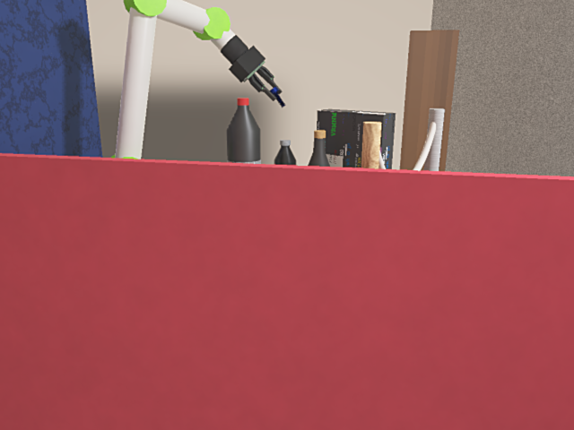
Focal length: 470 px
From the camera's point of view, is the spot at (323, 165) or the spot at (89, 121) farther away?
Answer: the spot at (89, 121)
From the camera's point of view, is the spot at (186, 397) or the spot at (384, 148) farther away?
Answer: the spot at (384, 148)
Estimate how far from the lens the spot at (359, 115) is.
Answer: 118.3 cm
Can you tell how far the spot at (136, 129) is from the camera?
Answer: 119.3 cm
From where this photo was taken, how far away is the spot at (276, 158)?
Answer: 134.7 cm
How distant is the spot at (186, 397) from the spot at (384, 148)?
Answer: 73.9 cm
